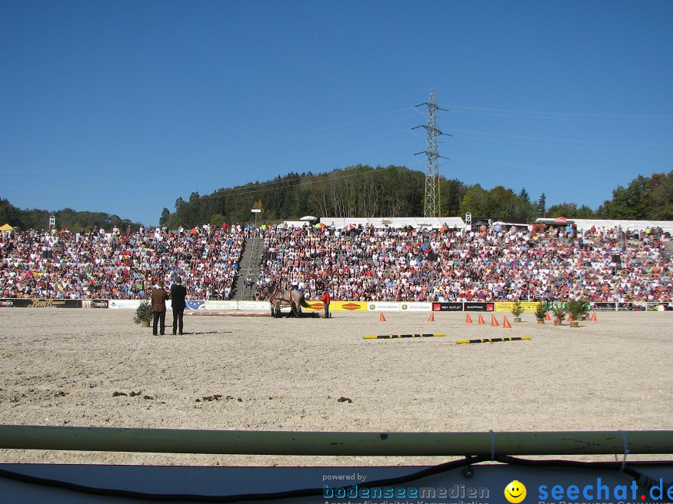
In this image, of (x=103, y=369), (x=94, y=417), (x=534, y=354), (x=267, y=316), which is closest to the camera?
(x=94, y=417)

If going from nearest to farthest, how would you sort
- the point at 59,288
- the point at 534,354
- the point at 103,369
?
the point at 103,369
the point at 534,354
the point at 59,288

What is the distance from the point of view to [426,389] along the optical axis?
911 centimetres

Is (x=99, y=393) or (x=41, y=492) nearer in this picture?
(x=41, y=492)

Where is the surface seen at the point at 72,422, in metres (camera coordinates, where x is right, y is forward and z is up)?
(-3.46, 6.80, -2.24)

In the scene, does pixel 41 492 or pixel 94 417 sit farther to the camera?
pixel 94 417

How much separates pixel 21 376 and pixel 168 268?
31704 mm

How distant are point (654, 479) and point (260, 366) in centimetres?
997

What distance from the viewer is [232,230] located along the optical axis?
44512 mm

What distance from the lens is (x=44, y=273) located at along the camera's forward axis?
40.3 metres

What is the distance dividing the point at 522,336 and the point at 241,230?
30448 millimetres

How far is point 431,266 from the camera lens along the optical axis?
129ft

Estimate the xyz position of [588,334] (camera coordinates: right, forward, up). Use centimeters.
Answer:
(944, 1944, -311)

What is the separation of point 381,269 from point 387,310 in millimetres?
4643

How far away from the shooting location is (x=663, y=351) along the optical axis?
14580 millimetres

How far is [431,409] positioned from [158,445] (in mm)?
6324

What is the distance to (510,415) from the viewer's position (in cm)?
739

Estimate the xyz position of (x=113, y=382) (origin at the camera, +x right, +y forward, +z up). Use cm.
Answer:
(-404, 940, -238)

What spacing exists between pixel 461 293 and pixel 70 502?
3691 cm

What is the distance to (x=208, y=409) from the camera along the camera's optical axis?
751 centimetres

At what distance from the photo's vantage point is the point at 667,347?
15423mm

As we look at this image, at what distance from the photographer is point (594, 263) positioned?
38.9m

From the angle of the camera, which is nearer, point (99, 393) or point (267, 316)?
point (99, 393)
